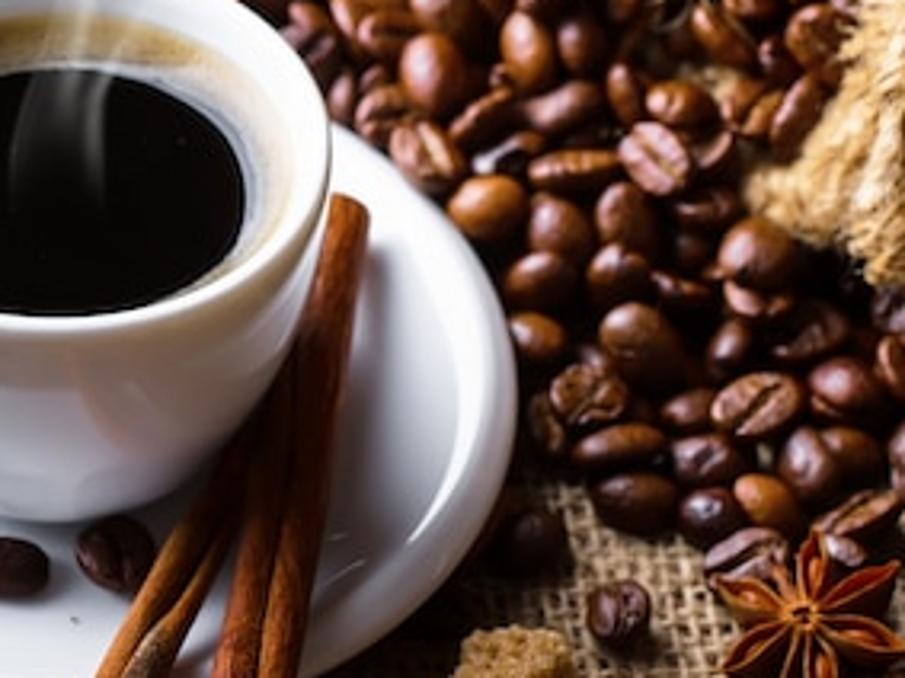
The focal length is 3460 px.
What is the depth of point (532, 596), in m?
0.494
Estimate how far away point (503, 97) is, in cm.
53.1
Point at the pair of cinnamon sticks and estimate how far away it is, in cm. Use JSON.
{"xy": [251, 526], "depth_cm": 45.9}
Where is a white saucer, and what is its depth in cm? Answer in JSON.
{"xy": [30, 660], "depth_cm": 44.9}
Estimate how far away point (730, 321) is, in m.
0.517
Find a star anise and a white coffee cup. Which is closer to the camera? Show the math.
Star anise: pixel (810, 625), depth ≈ 48.1 cm
White coffee cup: pixel (1, 362), depth ≈ 42.1 cm
Comparison: 42.1 < 48.1
Answer: white coffee cup
